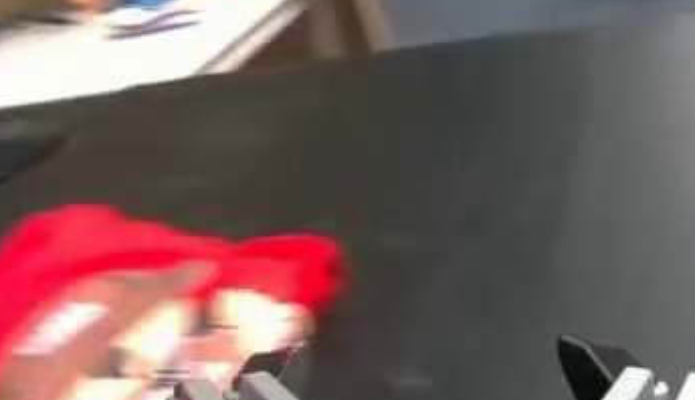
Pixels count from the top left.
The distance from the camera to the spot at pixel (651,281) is 33.2 centimetres.
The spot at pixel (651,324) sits 30.8 centimetres from the camera.
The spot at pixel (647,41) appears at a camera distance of 58.9 centimetres.
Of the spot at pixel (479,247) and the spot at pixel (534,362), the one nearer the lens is the spot at pixel (534,362).
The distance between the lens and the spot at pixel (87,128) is 67.0 centimetres.
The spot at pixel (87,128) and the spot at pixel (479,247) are 44.5 centimetres apart.
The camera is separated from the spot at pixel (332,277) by 38.4 centimetres.
